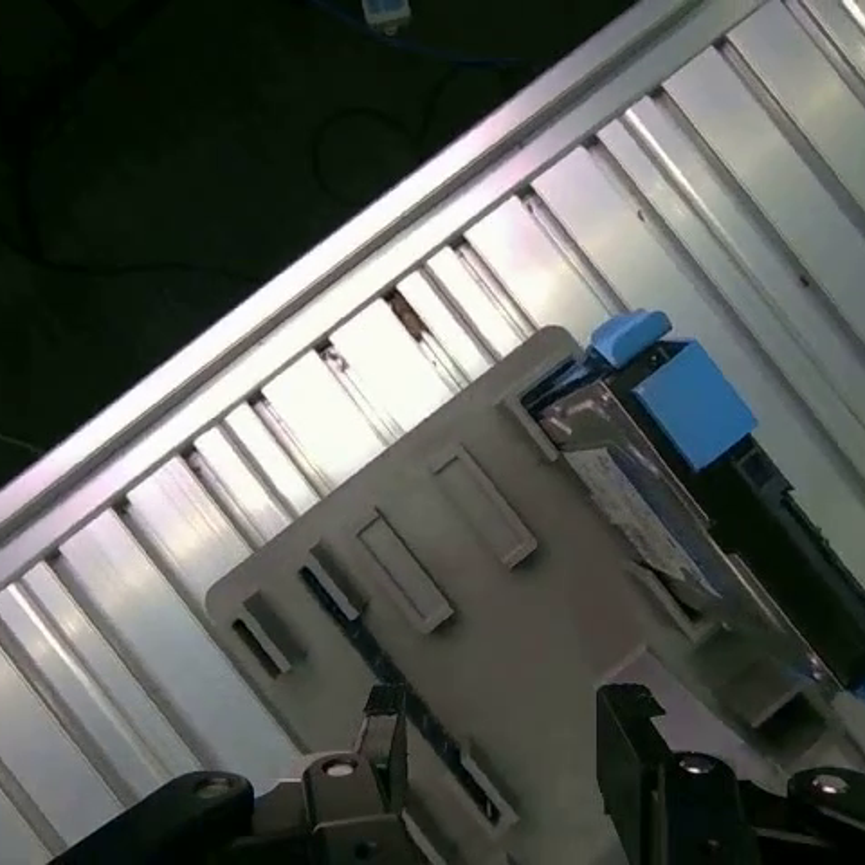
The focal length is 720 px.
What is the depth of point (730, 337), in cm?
33.6
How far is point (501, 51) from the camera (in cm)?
116.7
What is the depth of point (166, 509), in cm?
33.1
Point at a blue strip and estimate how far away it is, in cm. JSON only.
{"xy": [689, 397], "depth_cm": 17.5}
